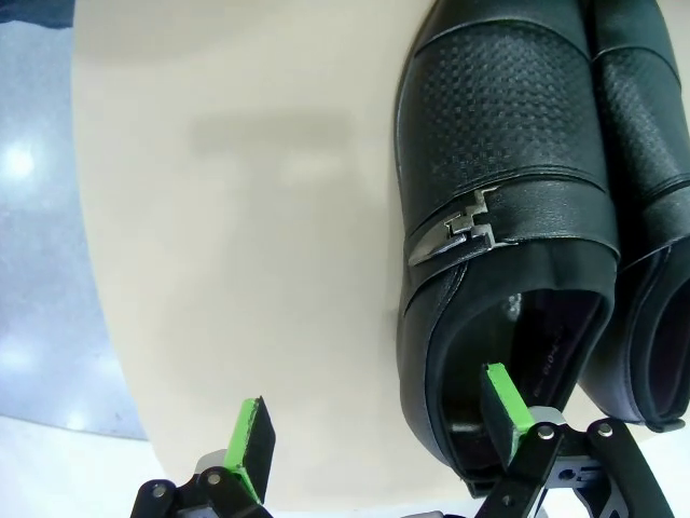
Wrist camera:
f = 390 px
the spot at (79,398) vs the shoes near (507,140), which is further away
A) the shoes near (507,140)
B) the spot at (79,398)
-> B
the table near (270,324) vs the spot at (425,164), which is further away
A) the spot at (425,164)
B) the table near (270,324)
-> B
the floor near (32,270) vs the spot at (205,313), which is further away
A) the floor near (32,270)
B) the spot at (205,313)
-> A
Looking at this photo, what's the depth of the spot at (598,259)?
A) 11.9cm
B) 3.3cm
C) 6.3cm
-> A
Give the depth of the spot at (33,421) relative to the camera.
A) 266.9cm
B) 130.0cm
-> B
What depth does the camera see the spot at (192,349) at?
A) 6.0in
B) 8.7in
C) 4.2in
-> B
